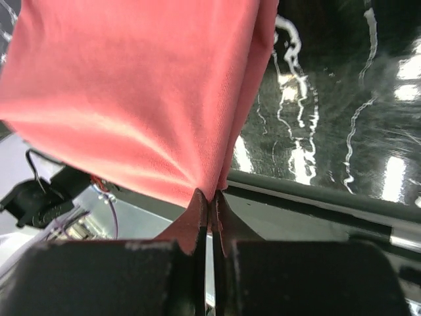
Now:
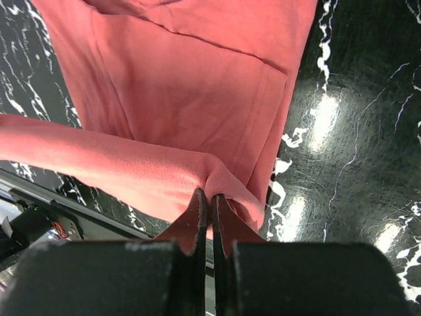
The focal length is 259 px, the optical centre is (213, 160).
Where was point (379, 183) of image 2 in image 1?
out of view
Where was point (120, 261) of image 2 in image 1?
on the gripper
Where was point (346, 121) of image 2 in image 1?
out of view
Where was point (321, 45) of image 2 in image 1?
out of view
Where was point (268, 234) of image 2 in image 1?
[281, 81]
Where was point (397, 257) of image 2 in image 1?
out of view
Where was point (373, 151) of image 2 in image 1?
out of view
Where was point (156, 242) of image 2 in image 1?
on the gripper
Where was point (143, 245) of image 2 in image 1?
on the gripper
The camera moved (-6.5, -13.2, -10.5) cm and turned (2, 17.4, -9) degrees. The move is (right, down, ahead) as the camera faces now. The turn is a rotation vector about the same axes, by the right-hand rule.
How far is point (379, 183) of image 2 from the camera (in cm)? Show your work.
Same point in image 1: out of view, so can't triangulate
Depth by eye ≈ 20.9 cm
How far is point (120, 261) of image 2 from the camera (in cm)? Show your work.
Same point in image 1: it moves with the camera, so can't triangulate
Depth by eye ≈ 3.3 cm
